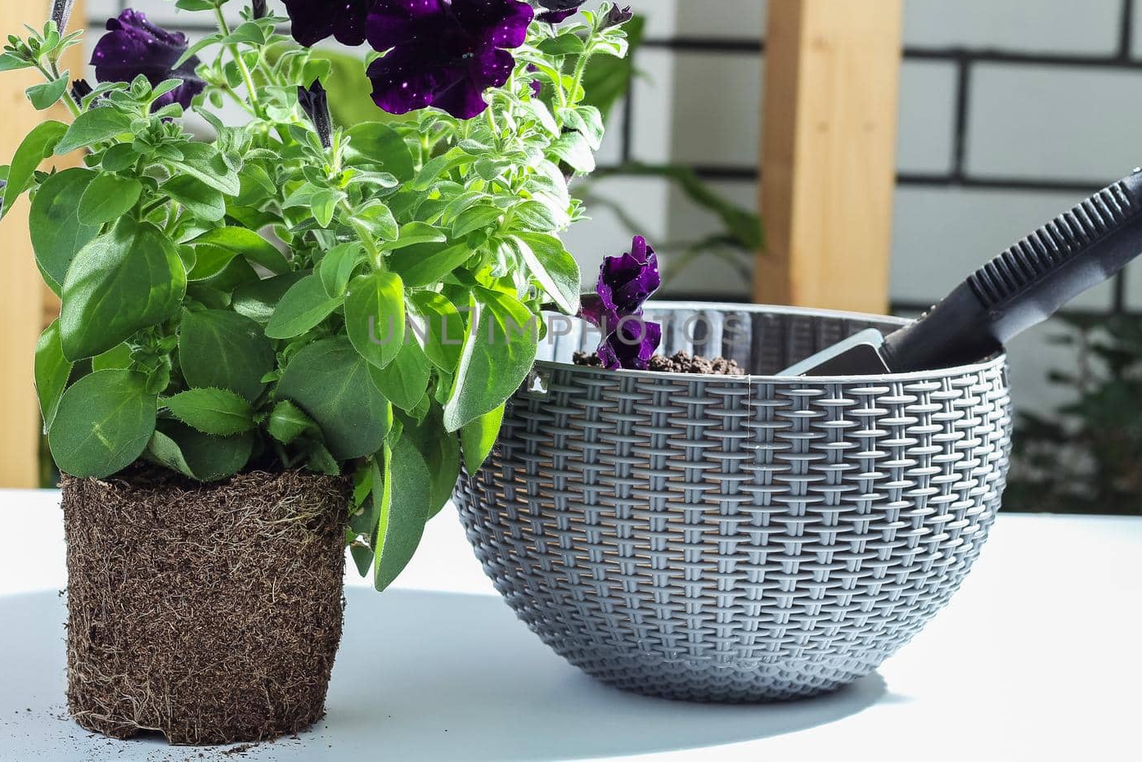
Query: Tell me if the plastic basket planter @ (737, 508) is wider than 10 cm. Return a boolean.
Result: true
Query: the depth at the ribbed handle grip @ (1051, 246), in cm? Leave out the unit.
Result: 90.3
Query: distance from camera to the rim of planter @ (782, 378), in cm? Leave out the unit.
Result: 82.0
